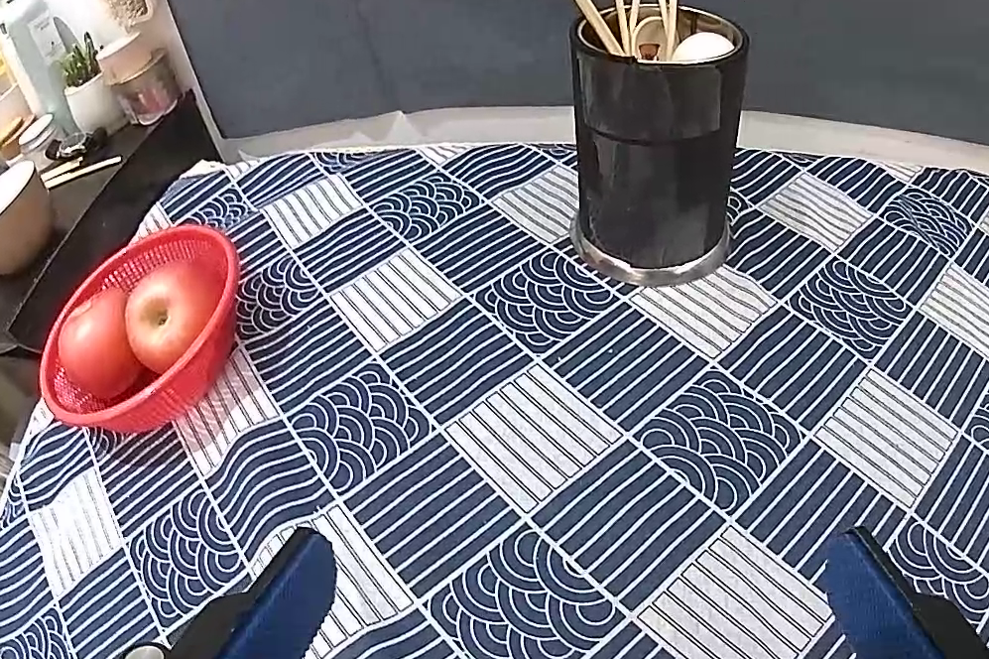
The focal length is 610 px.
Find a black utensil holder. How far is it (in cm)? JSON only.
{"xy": [660, 154], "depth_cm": 33.3}
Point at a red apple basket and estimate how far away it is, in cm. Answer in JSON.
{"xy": [184, 392], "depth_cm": 33.0}
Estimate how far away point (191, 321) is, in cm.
33.0
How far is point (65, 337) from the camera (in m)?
0.314
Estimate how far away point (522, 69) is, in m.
0.520
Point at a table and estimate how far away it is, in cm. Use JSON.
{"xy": [779, 332], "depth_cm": 38.0}
